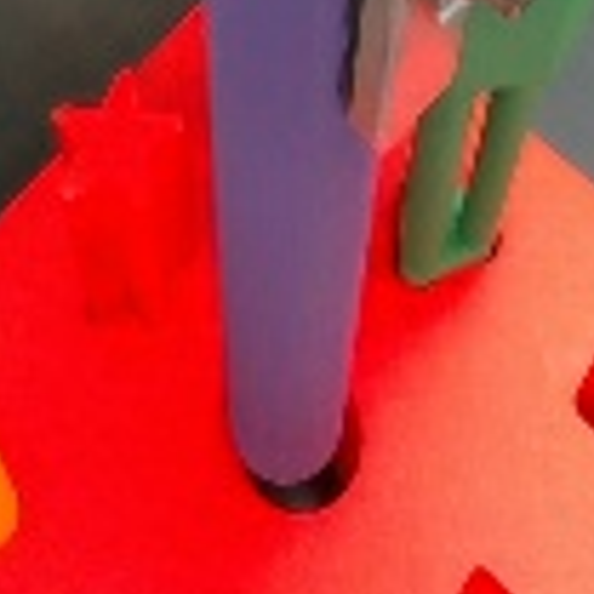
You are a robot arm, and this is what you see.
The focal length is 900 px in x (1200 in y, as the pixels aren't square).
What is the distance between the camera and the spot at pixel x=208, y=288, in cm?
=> Roughly 27.6 cm
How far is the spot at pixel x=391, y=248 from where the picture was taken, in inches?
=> Roughly 11.2 in
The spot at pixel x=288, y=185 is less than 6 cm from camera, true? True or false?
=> False
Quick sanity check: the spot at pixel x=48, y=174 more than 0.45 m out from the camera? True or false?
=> False
